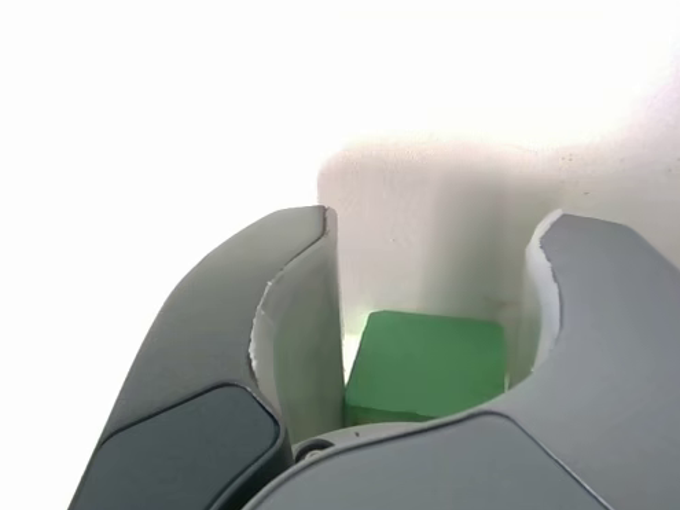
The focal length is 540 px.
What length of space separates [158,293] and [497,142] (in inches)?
4.82

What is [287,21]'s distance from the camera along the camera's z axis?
0.422ft

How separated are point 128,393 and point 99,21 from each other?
0.360 ft

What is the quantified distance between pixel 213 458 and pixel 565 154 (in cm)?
10.7

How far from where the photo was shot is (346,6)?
0.12 m

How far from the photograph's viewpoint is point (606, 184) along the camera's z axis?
0.13 meters

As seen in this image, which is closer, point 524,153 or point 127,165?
point 524,153

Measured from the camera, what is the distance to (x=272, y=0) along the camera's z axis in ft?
0.42

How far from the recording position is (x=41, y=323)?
21.0 cm

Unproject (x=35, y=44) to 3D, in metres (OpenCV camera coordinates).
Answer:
(-0.085, -0.058, 0.148)

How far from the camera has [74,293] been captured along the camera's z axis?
7.74 inches

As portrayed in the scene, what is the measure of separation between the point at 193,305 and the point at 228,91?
7.6 cm

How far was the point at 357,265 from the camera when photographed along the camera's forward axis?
161mm

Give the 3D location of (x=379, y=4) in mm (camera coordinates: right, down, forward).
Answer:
(9, -57, 122)

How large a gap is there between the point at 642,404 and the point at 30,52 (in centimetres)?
16.8

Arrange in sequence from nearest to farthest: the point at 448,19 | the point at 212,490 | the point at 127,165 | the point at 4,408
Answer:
1. the point at 212,490
2. the point at 448,19
3. the point at 127,165
4. the point at 4,408

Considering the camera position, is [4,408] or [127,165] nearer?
[127,165]

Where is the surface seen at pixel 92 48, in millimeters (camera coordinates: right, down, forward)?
(-67, -56, 144)

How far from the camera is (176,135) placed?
0.499 ft

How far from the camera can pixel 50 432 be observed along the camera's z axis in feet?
0.82

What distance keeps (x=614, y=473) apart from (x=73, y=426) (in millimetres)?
248

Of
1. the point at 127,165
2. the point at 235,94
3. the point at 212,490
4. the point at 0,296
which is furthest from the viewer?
the point at 0,296

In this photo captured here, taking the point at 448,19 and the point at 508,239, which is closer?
the point at 448,19
